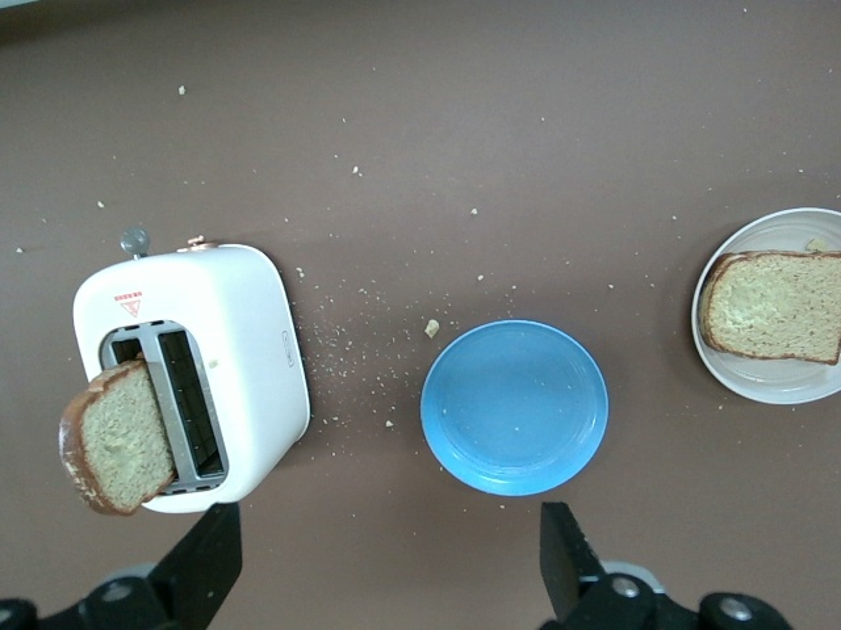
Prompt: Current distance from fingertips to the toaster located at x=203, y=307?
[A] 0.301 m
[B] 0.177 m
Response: A

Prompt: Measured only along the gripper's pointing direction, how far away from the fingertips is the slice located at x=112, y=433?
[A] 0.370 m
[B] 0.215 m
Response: B

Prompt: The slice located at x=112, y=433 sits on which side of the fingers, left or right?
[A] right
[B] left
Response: B

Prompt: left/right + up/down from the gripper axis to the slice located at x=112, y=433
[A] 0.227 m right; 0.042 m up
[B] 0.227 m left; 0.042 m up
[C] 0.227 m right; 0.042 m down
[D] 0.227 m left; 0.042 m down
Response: D

